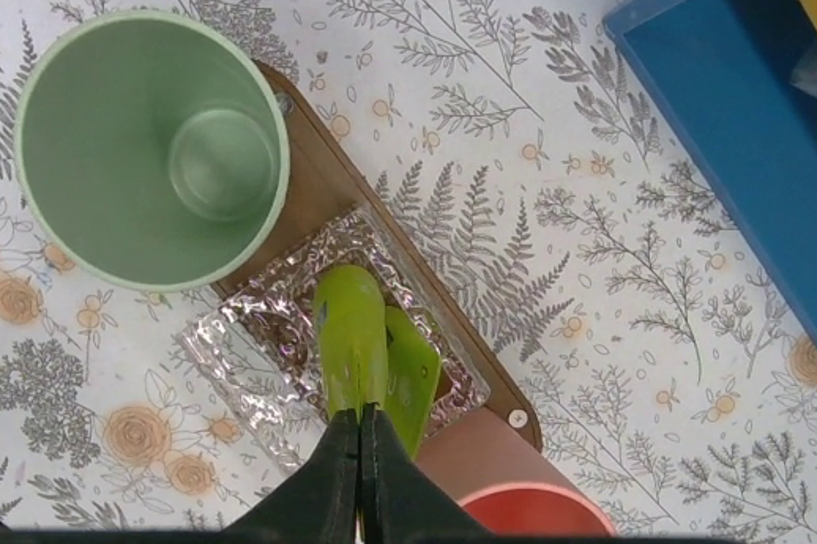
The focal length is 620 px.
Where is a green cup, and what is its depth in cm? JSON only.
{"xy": [152, 150], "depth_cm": 29.8}
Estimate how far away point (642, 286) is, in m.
0.374
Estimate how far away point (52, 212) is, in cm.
20.6
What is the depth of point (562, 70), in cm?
34.2
